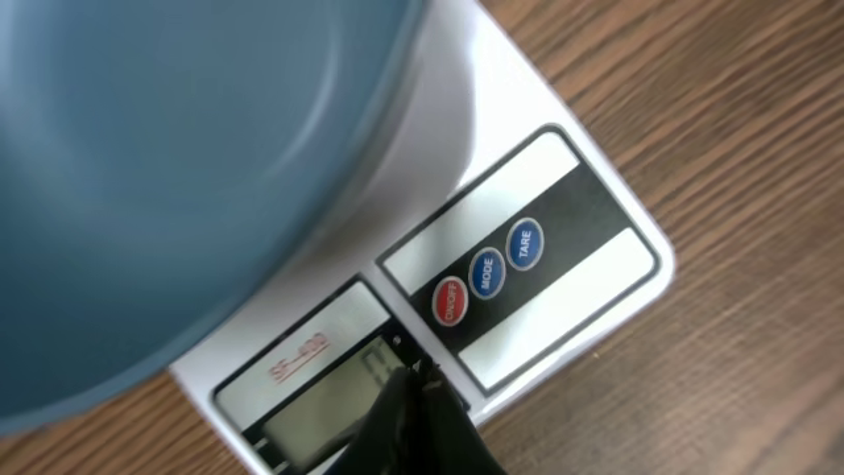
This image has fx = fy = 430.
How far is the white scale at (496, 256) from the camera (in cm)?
13.7
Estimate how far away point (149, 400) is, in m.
0.168
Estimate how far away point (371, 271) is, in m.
0.133
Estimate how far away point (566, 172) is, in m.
0.126
